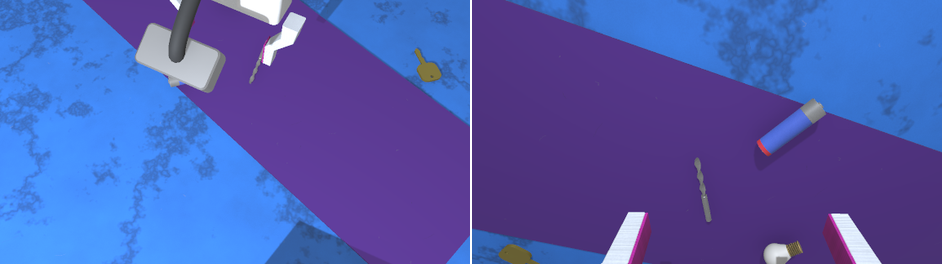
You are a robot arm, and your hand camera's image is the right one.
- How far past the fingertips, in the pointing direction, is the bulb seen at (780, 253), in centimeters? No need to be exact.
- In the gripper's forward direction, the gap from the tips to the bulb seen at (780, 253) measures 6 cm.
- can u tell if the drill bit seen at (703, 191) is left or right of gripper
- To center on the drill bit seen at (703, 191), the arm must translate left.
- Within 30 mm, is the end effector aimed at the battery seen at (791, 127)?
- no
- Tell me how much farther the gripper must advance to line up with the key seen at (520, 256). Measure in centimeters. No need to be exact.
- The along-axis distance from the fingertips to the key seen at (520, 256) works out to 7 cm.
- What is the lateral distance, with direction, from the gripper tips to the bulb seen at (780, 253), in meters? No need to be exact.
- The arm's lateral step to align the jaws with the bulb seen at (780, 253) is 0.05 m to the right.
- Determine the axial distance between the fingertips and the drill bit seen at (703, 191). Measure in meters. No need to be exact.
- The fingertips would come level with the drill bit seen at (703, 191) after a forward move of 0.07 m.
